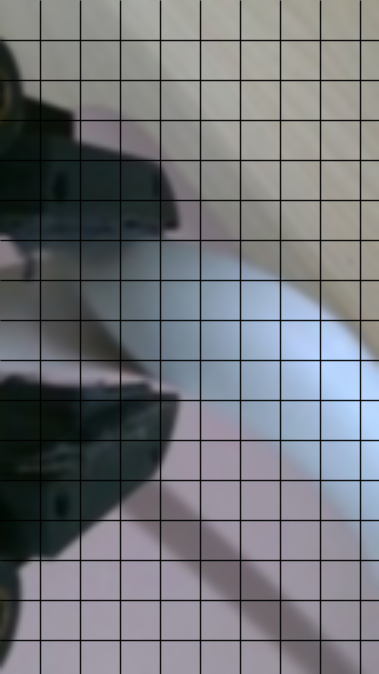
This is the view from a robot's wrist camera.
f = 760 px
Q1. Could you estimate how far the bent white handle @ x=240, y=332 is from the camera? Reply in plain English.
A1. Approximately 0.092 m.

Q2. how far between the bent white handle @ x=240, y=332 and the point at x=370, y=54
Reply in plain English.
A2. ~0.345 m

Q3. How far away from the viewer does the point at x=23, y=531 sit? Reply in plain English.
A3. The point at x=23, y=531 sits about 0.077 m away.

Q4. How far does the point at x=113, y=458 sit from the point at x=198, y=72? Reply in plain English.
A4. They're about 0.294 m apart.

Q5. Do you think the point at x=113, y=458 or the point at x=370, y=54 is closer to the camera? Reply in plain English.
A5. The closer one is the point at x=113, y=458.

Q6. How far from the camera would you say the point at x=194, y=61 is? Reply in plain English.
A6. Approximately 0.346 m.

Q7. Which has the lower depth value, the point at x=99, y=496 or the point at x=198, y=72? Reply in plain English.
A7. The point at x=99, y=496.

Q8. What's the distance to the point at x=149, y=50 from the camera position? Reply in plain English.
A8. 0.335 m or so.

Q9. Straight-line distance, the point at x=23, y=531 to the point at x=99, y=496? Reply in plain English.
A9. It comes to 0.012 m.

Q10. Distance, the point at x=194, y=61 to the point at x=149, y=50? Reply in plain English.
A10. They're about 0.024 m apart.

